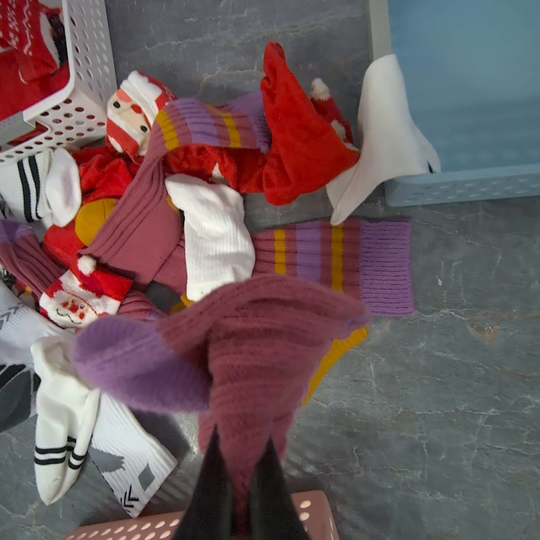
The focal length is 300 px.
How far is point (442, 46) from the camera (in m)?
0.26
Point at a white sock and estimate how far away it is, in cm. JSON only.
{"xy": [220, 250], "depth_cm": 27.4}
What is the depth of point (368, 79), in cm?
20.6
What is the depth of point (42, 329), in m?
0.31
